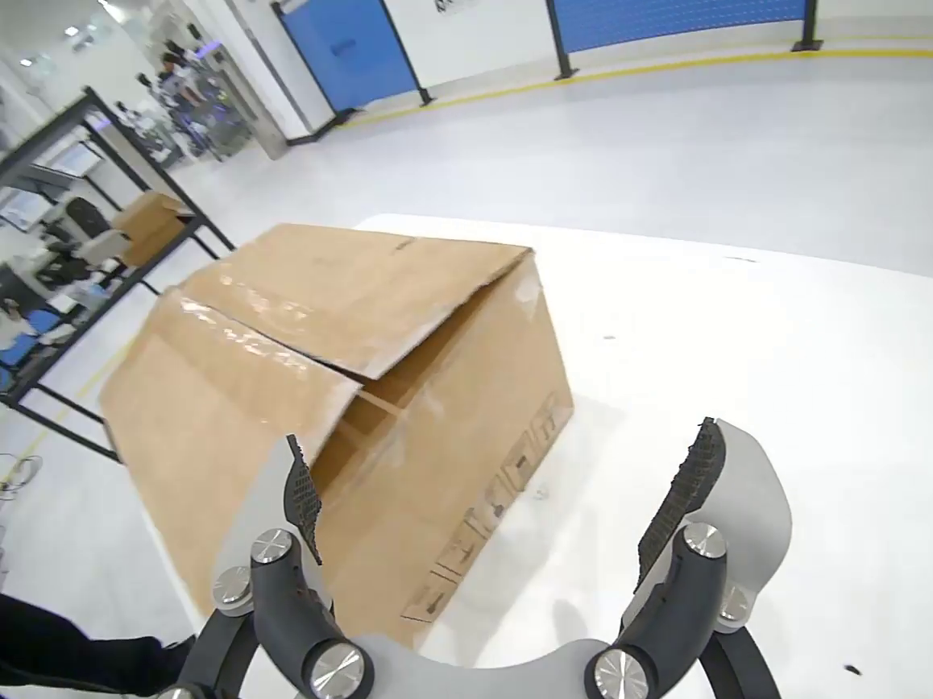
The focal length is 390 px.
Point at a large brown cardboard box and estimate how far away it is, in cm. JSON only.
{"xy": [324, 321], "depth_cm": 22.0}
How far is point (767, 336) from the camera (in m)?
0.31
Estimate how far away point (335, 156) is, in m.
3.31
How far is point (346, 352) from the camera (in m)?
0.19
